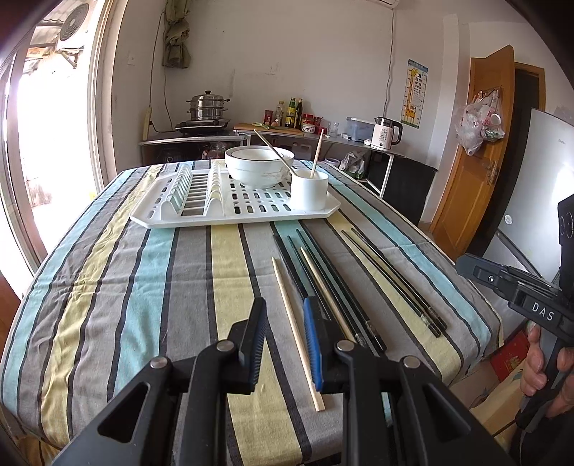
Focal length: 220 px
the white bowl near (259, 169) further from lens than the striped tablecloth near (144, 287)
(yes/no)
Yes
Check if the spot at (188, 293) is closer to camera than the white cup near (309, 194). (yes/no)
Yes
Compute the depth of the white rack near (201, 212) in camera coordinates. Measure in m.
0.354 m
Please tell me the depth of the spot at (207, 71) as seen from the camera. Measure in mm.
1218 mm
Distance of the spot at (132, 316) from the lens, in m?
0.179 m
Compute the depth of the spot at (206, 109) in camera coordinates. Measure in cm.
116.0 cm
